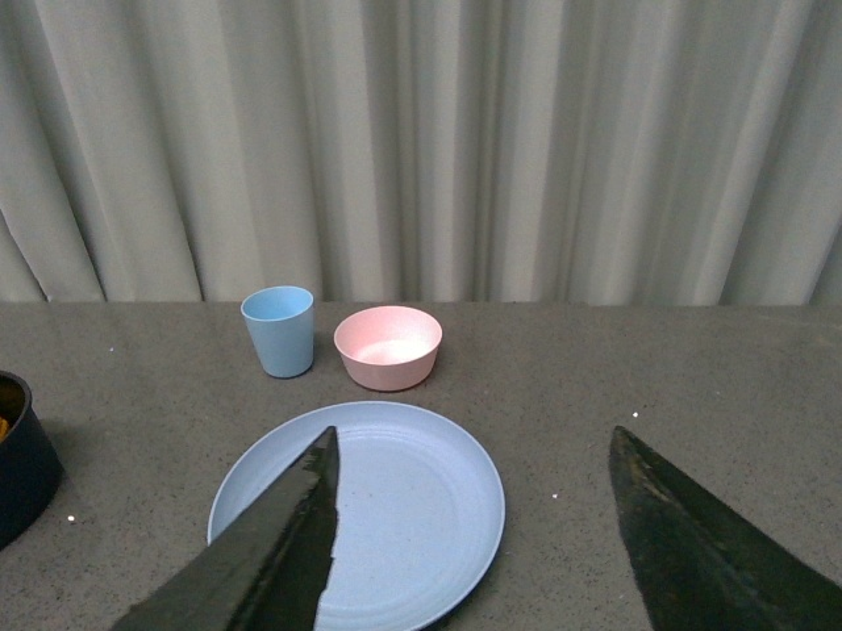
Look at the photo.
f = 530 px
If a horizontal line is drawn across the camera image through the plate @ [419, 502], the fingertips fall above it.
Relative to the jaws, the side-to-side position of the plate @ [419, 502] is 1 centimetre left.
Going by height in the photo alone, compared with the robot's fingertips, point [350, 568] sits lower.
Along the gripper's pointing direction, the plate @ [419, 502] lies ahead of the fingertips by 22 centimetres.
